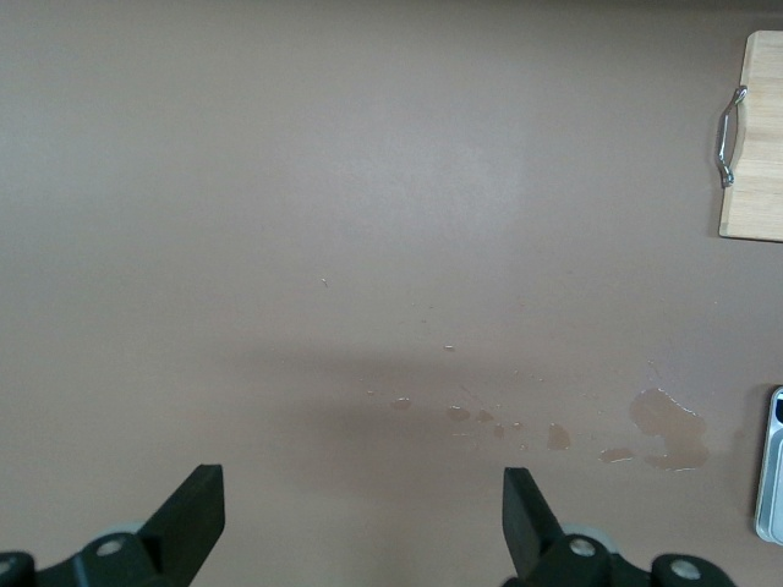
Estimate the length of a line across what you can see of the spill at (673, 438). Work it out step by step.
Real size ≈ 11.3 cm
Opposite edges: (657, 389), (684, 469)
Size in the image = sqrt((684 - 657)^2 + (469 - 389)^2) = 84 px
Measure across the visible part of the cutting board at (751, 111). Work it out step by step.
Real size ≈ 23.7 cm
Opposite edges: (751, 34), (751, 237)
Size in the image = 237 - 34 = 203 px
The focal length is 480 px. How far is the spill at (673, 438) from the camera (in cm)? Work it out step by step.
Distance = focal length * real size / size in the image = 480 * 11.3 / 84 = 64.6 cm
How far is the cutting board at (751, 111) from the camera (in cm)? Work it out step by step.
Distance = focal length * real size / size in the image = 480 * 23.7 / 203 = 56.0 cm
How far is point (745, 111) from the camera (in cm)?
56.0
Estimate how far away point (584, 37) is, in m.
0.564
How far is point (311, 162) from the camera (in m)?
0.591
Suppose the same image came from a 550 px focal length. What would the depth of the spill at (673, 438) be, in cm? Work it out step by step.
Distance = focal length * real size / size in the image = 550 * 11.3 / 84 = 74.0 cm
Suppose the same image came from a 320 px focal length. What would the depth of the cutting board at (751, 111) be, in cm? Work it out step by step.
Distance = focal length * real size / size in the image = 320 * 23.7 / 203 = 37.4 cm
